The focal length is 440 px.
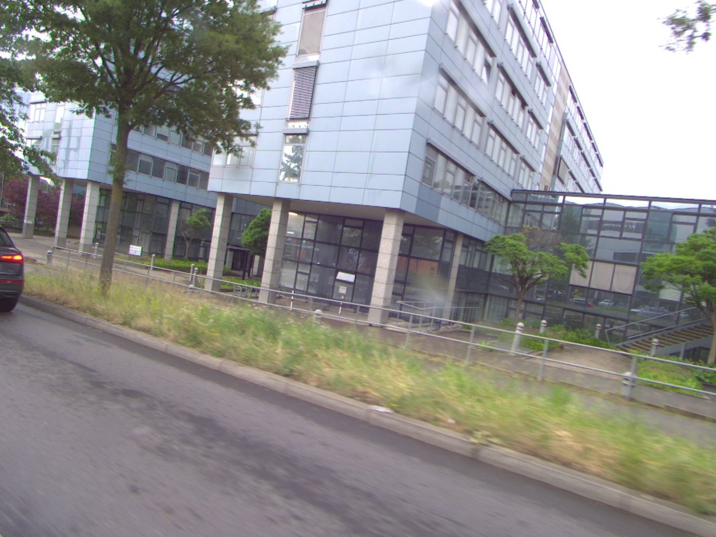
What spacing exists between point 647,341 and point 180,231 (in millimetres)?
37876

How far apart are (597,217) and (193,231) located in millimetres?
37137

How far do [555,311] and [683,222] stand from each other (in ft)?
29.2

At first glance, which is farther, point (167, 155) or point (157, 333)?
point (167, 155)

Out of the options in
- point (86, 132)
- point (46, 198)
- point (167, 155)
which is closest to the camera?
point (86, 132)

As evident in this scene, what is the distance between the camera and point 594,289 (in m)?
28.6

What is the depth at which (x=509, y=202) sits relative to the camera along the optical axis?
106 ft

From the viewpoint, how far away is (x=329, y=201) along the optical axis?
22.1 metres

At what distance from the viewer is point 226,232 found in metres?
27.9

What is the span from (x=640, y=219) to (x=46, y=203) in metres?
62.9

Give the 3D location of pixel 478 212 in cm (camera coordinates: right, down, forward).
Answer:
(750, -333, 2742)

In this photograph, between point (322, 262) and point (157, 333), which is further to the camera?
point (322, 262)

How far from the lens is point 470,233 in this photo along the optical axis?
2684 cm

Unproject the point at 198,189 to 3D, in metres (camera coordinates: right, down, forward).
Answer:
(-16.16, -7.67, 45.27)

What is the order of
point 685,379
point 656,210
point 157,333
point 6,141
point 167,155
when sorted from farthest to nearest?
point 167,155 → point 656,210 → point 6,141 → point 685,379 → point 157,333

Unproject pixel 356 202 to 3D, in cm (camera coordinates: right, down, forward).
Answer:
(-7, -302, 2111)

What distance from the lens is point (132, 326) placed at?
299 inches

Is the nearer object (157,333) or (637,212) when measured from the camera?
(157,333)

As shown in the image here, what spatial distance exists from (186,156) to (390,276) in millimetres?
31418

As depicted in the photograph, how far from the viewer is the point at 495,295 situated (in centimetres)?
3227

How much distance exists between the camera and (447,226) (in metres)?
24.1

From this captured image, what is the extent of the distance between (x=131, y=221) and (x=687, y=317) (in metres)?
46.8

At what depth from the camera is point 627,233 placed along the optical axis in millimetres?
27805
